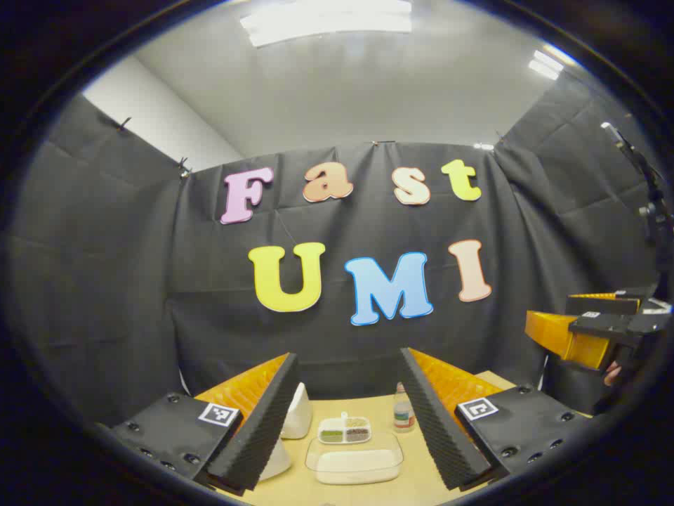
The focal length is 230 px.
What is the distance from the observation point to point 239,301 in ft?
3.293

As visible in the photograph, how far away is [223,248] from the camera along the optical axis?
1.071 m

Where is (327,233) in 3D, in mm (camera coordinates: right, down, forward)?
(-46, -106, 1077)

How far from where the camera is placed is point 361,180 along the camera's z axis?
1.125 meters

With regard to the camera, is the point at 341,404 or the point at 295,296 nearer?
the point at 341,404

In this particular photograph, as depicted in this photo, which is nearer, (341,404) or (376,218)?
(341,404)

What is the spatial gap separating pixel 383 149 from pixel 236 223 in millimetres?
951

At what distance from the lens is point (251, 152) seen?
2.629 meters

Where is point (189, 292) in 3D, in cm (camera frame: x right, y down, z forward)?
(-79.8, 23.3, 100.4)

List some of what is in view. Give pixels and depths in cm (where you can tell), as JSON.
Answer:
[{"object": "small bottle", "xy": [404, 411], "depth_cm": 47.6}, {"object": "small divided dish", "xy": [345, 430]}, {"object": "white rice cooker", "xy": [295, 415], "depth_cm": 53.3}]

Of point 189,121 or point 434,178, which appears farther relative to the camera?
point 189,121

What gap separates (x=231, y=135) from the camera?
2.204 m

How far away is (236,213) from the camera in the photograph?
1124mm

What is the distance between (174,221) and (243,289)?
695 millimetres

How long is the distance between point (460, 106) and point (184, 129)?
2.946 m

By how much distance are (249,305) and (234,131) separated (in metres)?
2.411

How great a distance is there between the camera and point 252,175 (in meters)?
1.177

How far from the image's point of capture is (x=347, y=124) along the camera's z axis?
2.301 meters
